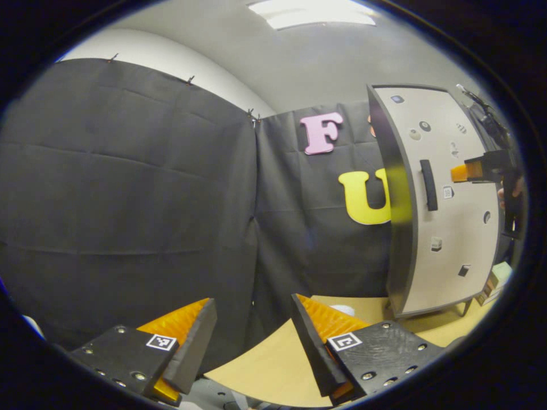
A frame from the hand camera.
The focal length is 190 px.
The distance from the camera to the spot at <327, 185> is 1.022 metres.
The z-distance from the camera to the spot at <188, 209> is 0.738 metres.
The distance from the camera to the spot at <151, 133> comes out to 0.615 metres.
The Euclidean distance from the spot at <191, 119> to the spot at <151, 133> measures 0.282 metres.
From the viewpoint of this photo, the spot at <323, 213> is 0.994 metres away.
As far as I can tell, the spot at <209, 127> is 0.937 metres from the camera.
